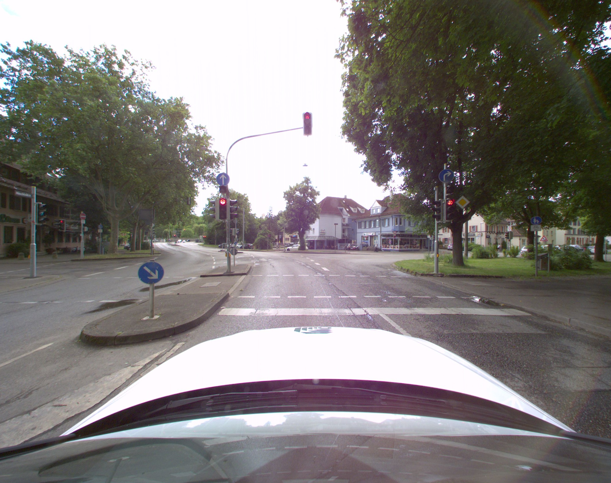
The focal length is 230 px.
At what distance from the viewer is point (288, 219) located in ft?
116

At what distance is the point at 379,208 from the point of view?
48201 millimetres

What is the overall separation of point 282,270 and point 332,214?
46.7m

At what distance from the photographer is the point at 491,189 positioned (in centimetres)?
1218

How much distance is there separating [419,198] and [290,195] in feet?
79.7

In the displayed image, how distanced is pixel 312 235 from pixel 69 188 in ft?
146

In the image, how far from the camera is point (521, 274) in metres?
11.3

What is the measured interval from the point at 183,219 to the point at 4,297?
41866 millimetres

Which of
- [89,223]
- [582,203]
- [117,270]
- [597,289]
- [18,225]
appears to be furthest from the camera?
[89,223]

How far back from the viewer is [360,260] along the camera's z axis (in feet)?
67.6

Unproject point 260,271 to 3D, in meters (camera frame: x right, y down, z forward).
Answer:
(-2.49, 1.58, 11.60)

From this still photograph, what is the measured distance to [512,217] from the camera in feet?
79.5

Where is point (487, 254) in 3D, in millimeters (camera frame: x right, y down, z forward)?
(19836, 1553, 25577)

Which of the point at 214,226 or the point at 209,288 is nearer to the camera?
the point at 209,288

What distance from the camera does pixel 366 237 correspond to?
5590cm

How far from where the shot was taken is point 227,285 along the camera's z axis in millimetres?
7801

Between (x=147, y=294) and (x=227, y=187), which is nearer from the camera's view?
(x=147, y=294)

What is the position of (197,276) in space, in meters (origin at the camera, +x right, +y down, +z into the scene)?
(-5.13, 1.66, 10.49)

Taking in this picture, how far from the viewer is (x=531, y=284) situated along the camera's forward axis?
8.66m

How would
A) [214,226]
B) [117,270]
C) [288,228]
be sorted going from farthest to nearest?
[214,226]
[288,228]
[117,270]

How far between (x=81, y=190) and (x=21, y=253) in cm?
862

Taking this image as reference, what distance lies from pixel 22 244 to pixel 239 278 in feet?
90.0

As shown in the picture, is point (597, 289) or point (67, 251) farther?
point (67, 251)
